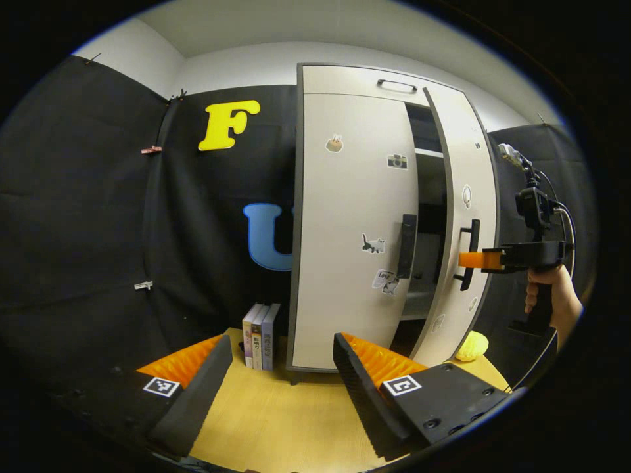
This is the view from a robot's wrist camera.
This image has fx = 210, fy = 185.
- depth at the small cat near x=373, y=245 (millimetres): 442
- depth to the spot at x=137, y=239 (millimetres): 692
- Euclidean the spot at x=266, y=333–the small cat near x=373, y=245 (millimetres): 436
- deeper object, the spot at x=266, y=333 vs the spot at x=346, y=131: spot at x=266, y=333
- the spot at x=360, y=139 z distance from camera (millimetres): 424
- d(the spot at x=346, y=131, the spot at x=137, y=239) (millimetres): 947
